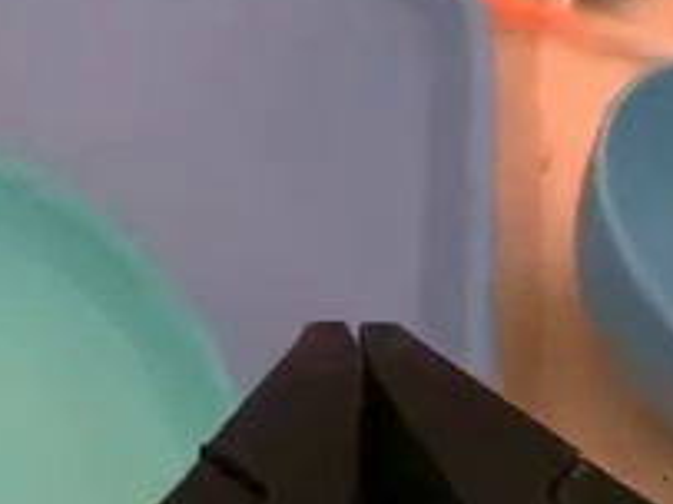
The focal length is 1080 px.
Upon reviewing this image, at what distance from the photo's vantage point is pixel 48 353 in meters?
0.318

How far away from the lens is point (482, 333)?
1.143 feet

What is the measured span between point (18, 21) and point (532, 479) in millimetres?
380

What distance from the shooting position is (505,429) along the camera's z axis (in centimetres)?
7.9

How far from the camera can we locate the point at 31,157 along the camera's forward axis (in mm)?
371

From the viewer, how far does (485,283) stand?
1.184 ft

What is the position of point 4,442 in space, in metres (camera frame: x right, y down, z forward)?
(-0.095, 0.054, 0.300)

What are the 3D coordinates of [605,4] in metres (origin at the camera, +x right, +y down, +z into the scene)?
(0.123, -0.115, 0.502)

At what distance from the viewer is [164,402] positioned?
0.312 m

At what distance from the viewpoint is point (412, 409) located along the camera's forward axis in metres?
0.083

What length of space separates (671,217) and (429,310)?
0.294 feet

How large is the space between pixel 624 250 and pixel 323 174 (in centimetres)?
12.8

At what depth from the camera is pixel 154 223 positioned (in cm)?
36.6

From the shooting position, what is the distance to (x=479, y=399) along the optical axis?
0.277 ft

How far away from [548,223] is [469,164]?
4.1cm

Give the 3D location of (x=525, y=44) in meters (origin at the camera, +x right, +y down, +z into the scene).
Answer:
(0.081, -0.091, 0.471)

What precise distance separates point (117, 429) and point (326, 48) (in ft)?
0.646
